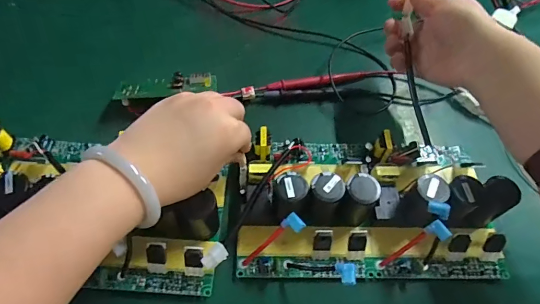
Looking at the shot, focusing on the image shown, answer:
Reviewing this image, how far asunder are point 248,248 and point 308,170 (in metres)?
0.099

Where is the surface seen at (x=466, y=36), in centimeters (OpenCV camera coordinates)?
(16.6, -9.8, 31.9)

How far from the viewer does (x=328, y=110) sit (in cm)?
42.6

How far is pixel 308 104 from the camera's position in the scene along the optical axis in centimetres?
42.9

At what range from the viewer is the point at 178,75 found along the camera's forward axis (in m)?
0.415

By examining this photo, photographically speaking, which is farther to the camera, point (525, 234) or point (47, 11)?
point (47, 11)

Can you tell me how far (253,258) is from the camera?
33.3cm

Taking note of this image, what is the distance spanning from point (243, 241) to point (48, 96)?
339mm

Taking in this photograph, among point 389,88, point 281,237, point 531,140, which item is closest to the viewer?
point 531,140

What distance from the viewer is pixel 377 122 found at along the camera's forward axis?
421 mm

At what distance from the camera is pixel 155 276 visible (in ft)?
1.053

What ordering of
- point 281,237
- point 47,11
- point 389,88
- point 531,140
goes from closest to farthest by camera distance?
point 531,140 < point 281,237 < point 389,88 < point 47,11

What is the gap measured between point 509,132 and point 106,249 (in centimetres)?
31.4

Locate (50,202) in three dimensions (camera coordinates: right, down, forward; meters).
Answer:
(-0.123, 0.028, 0.212)

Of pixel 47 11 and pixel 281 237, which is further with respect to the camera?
pixel 47 11

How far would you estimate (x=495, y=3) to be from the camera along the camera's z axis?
531 millimetres

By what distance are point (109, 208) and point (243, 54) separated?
1.335ft

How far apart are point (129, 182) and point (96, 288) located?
0.126 meters

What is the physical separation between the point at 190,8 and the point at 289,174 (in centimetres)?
34.4

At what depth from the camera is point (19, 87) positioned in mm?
472

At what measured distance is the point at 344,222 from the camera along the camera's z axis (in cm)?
35.2

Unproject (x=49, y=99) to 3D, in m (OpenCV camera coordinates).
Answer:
(-0.288, -0.069, 0.496)

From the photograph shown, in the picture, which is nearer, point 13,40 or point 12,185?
point 12,185
